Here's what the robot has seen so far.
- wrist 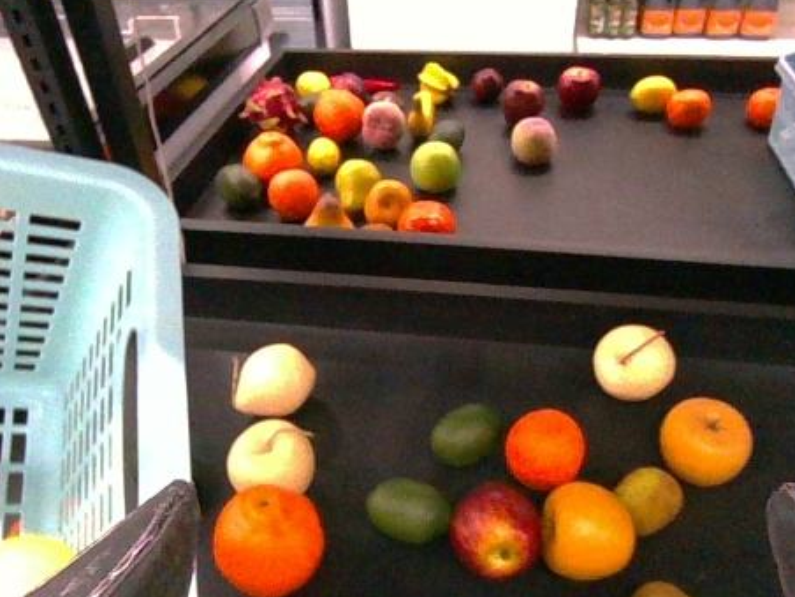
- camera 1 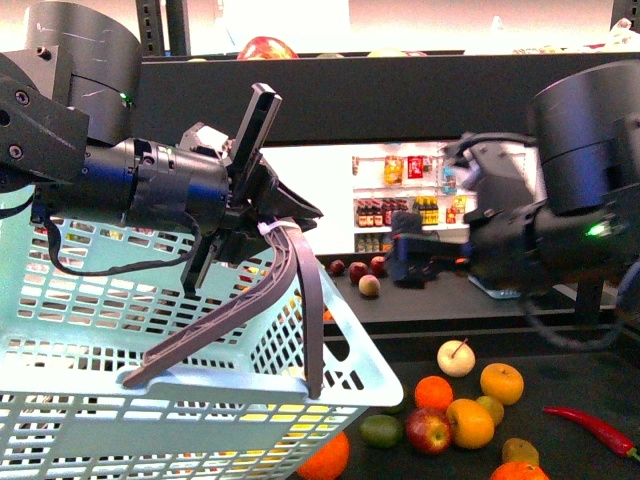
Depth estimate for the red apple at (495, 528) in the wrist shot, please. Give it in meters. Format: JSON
{"answer_m": 0.610}
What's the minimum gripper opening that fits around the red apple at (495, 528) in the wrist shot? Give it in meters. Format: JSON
{"answer_m": 0.080}
